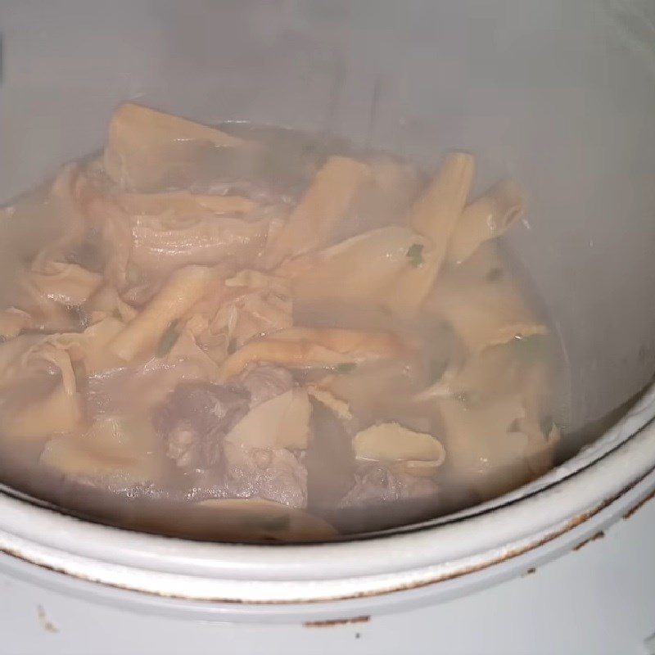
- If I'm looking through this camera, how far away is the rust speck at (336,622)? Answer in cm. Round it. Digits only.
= 37
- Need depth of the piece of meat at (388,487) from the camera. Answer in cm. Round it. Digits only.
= 53
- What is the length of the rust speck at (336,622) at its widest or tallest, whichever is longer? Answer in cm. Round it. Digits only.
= 2
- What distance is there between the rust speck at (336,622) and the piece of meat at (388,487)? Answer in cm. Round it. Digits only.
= 16
